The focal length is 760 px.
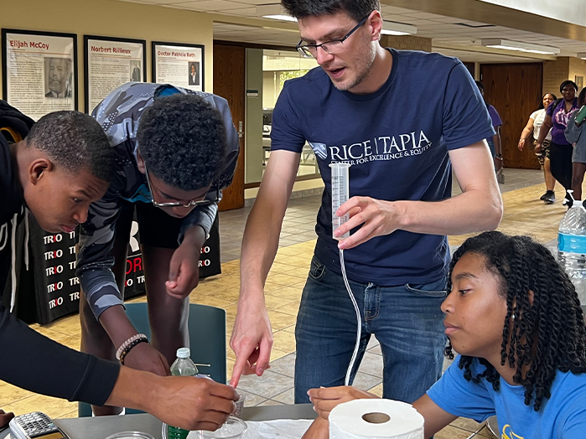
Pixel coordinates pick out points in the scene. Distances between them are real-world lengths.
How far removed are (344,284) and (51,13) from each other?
5.28 m

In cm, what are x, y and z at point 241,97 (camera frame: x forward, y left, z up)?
(1100, 74, 176)

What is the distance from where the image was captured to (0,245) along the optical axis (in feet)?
5.74

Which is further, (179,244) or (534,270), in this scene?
(179,244)

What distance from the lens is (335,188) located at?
1764 mm

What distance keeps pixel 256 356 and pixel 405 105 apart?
0.77 metres

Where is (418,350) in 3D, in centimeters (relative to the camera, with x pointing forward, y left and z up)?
(208, -33, -35)

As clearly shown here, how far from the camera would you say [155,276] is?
244 centimetres

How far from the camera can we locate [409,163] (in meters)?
2.05

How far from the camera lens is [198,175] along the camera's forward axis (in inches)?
68.6

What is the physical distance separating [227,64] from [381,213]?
31.1 ft

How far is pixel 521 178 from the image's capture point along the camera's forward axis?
16.0 meters

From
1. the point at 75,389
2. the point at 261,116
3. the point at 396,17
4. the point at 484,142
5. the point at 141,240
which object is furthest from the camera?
the point at 261,116

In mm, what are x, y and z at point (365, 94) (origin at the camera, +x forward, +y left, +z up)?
(2062, -194, 335)

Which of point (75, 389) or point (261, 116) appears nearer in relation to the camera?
point (75, 389)

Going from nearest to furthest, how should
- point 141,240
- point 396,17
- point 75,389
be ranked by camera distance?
point 75,389, point 141,240, point 396,17

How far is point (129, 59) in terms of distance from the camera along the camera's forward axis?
729 centimetres

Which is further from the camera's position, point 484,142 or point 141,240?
point 141,240

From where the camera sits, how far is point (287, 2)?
6.21ft

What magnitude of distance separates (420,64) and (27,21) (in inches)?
202

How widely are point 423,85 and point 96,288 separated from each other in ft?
3.51

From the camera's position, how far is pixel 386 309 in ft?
6.90

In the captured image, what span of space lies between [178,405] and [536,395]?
2.40ft
